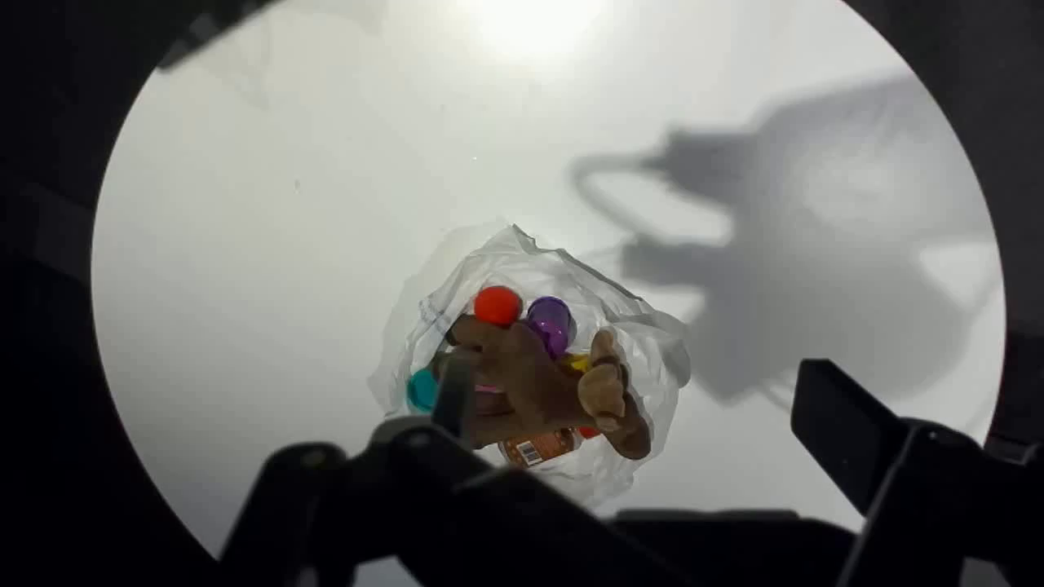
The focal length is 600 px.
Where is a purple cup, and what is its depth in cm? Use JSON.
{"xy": [549, 316], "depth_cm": 59.0}
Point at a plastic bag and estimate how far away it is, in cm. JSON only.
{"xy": [589, 474], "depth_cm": 68.3}
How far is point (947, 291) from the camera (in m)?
0.566
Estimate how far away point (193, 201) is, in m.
0.638
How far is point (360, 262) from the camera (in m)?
0.637
